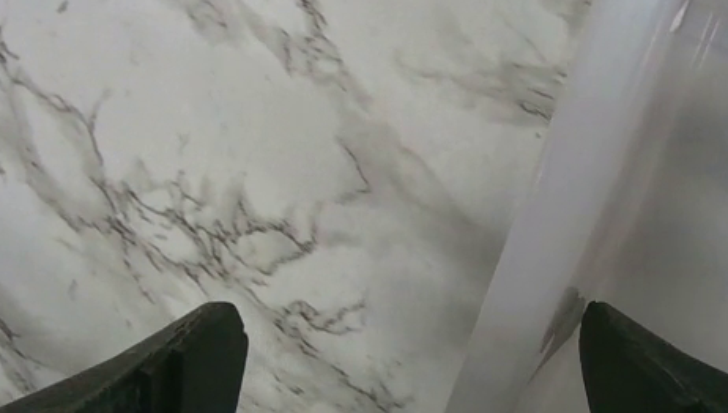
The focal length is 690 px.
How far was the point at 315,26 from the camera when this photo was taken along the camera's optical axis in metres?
0.195

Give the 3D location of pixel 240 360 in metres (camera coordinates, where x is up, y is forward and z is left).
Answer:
(-0.033, 0.149, 0.026)

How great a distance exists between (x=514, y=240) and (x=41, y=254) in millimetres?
193

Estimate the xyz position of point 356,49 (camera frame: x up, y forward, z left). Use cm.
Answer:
(4.3, 19.0, 0.1)

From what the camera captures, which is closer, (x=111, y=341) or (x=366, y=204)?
(x=366, y=204)

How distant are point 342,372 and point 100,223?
0.108 meters

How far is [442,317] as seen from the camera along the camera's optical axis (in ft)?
0.635

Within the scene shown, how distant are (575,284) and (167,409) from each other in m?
0.105

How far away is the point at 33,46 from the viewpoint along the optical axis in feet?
0.832

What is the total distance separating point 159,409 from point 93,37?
168 mm

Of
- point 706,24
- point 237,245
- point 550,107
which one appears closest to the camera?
point 706,24

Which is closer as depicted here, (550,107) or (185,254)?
(550,107)

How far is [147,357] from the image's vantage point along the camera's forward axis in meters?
0.110

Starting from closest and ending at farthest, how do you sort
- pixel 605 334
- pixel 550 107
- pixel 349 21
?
pixel 605 334 → pixel 550 107 → pixel 349 21

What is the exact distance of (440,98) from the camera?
180mm

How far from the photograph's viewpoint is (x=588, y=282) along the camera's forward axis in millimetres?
170

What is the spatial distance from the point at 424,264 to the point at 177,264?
95 millimetres

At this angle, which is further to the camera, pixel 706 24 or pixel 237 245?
pixel 237 245

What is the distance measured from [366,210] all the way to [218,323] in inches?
2.92

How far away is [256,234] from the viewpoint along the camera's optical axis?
22.1 centimetres

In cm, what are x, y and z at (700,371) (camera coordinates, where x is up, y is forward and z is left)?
(-2.4, 9.5, -5.0)

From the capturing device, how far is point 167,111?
229mm

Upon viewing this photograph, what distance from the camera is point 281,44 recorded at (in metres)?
0.202
